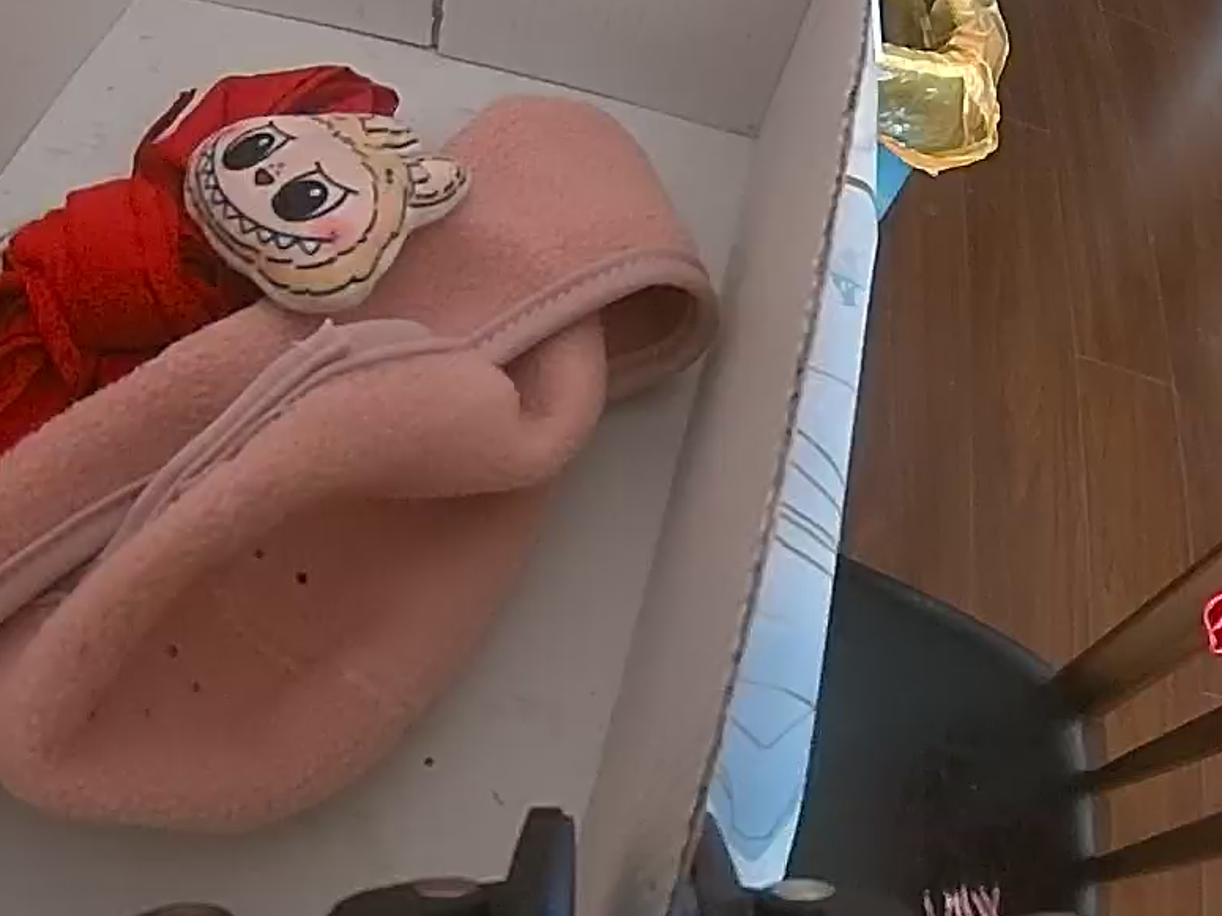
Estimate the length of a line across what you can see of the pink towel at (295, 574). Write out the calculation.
Physical size ≈ 8.0 cm
Edges: (149, 364), (404, 730)
Apparent size = √((404 - 149)² + (730 - 364)²) = 446 px
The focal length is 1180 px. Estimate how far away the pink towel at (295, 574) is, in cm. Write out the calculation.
Distance from the camera = focal length · physical size / apparent size = 1180 · 8.0 / 446 = 21.2 cm
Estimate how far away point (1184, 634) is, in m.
0.531
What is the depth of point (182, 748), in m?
0.192
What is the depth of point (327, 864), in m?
0.220
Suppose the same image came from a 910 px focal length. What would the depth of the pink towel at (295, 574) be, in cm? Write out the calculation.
Distance from the camera = focal length · physical size / apparent size = 910 · 8.0 / 446 = 16.3 cm
